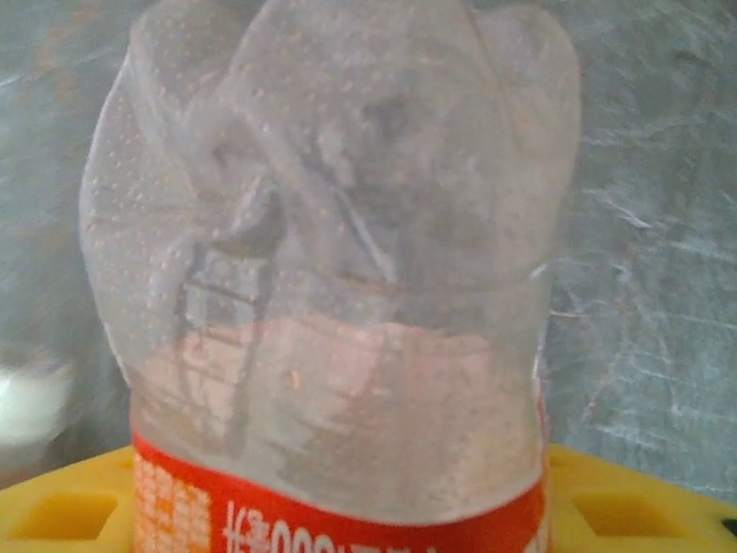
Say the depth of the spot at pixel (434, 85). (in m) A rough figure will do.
Approximately 0.15 meters.
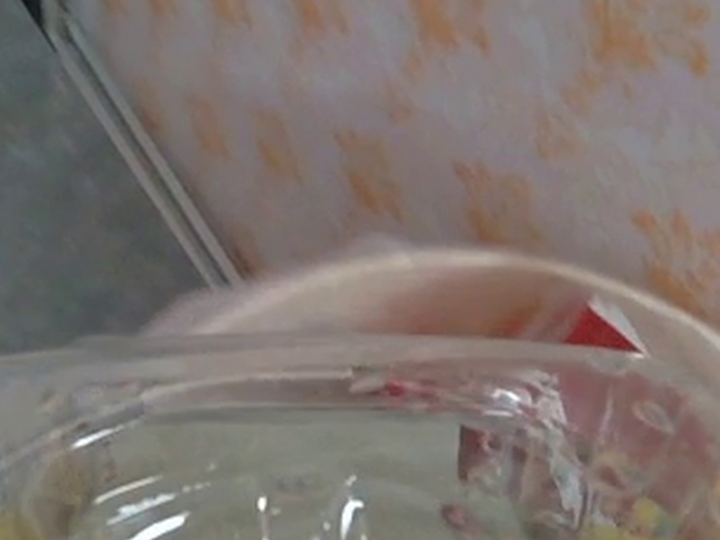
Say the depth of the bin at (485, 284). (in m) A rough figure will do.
Approximately 0.28 meters.
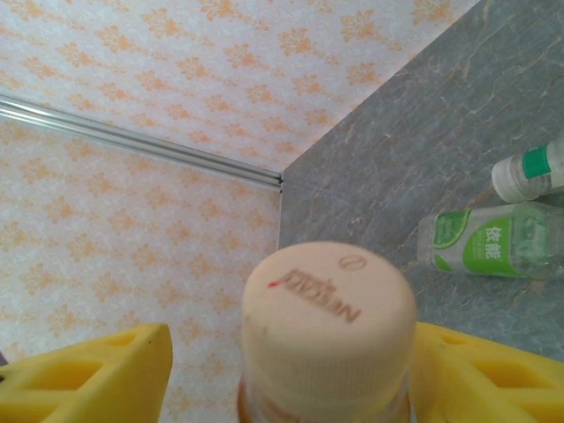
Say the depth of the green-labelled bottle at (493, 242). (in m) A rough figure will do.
Approximately 0.28 meters.
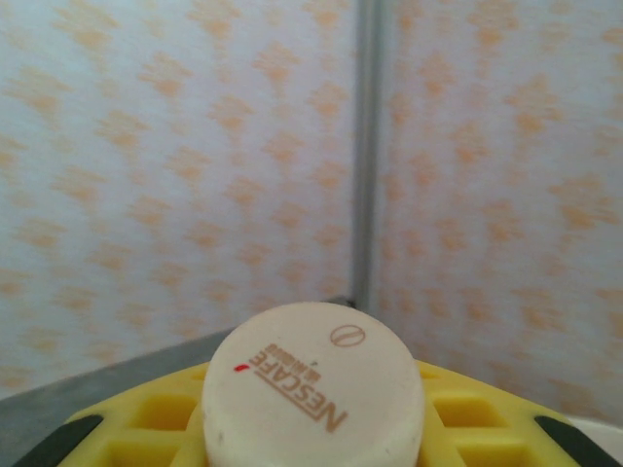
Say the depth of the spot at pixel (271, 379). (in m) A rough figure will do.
Approximately 0.06 meters.
